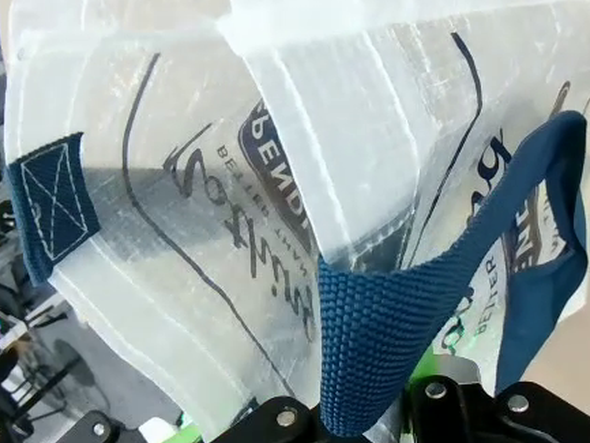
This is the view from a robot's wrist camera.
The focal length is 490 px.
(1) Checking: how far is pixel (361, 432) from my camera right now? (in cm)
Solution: Approximately 8.9 cm
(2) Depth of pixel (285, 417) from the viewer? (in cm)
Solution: Approximately 9.8 cm
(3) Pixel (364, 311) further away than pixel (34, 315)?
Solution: No
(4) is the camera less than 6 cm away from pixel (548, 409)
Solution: No
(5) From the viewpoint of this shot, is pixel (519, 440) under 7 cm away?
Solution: No
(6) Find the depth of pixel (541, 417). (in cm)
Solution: Approximately 8.6 cm
